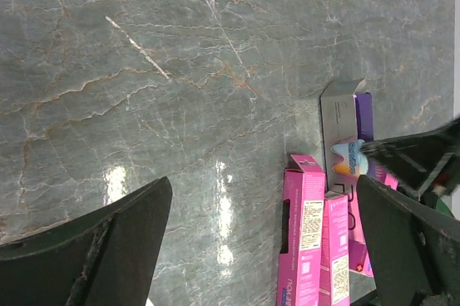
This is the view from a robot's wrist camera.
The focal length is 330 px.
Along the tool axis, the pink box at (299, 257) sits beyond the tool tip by 5 cm.
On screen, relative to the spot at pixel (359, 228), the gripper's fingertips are higher.
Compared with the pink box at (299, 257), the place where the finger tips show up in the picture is higher.
